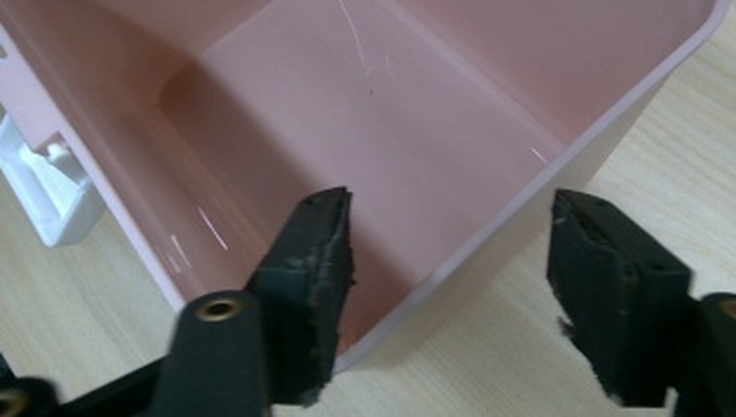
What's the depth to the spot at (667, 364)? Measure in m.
0.068 meters
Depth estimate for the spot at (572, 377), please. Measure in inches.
7.9 inches
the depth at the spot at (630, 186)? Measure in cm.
22.2 centimeters
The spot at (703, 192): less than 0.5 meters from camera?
yes
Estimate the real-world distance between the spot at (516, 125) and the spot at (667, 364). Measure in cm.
18.6 centimeters
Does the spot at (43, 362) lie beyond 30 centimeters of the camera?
no
